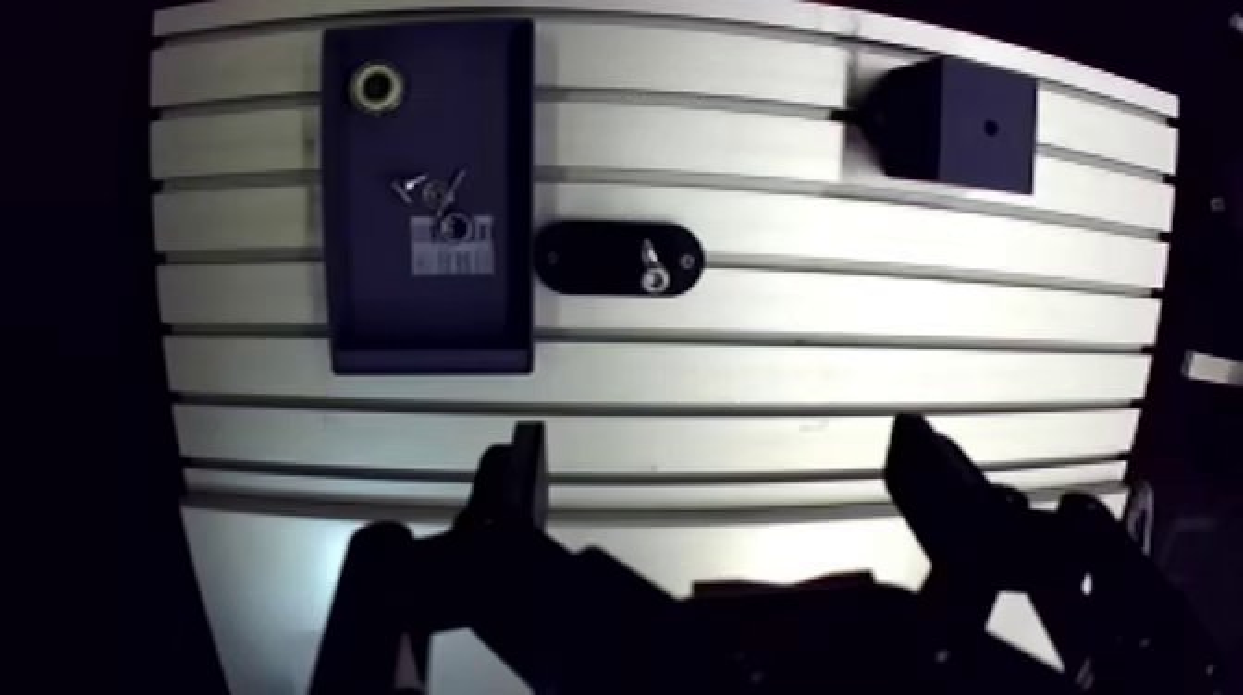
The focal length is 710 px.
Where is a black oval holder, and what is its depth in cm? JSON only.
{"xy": [602, 257], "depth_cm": 42.8}
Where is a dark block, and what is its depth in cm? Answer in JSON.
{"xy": [947, 115], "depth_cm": 35.7}
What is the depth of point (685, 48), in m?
0.408
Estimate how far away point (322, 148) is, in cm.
38.3
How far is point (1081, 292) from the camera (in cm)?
46.7
